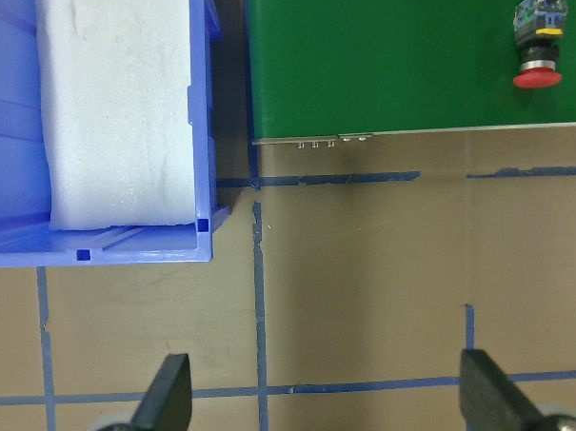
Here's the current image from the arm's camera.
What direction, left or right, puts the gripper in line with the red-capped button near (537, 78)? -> right
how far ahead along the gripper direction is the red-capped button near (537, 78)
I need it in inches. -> 10.0in
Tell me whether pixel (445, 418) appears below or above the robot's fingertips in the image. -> below
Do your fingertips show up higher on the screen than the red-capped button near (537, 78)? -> no
